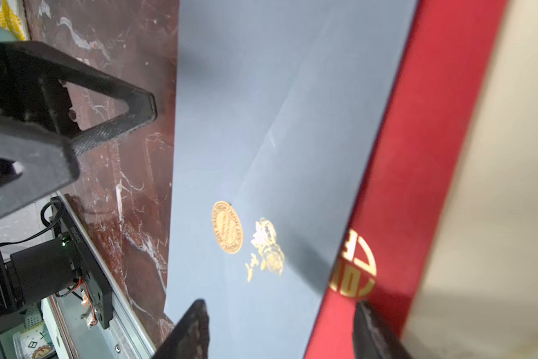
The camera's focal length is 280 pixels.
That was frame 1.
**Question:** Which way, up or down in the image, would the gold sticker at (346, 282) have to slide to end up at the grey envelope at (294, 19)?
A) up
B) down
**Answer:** A

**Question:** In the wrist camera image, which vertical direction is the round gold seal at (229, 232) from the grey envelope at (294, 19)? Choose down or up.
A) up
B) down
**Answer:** B

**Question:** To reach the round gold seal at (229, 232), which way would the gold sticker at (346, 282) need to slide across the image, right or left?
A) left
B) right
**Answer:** A

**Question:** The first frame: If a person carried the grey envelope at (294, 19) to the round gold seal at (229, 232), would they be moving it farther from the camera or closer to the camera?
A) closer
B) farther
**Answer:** B

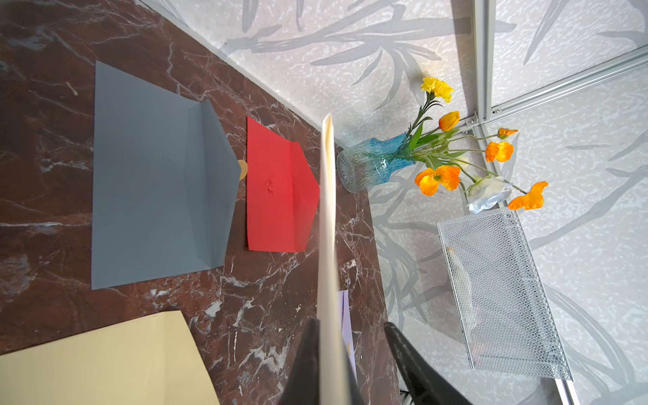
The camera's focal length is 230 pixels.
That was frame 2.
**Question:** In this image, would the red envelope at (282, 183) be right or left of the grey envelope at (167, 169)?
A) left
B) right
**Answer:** B

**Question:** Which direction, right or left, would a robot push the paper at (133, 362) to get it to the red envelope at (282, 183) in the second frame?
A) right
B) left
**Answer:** A

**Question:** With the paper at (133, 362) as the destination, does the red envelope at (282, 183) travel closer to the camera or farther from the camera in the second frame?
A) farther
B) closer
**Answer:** B

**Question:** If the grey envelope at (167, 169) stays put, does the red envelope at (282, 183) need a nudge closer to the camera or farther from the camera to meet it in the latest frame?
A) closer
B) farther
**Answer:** A

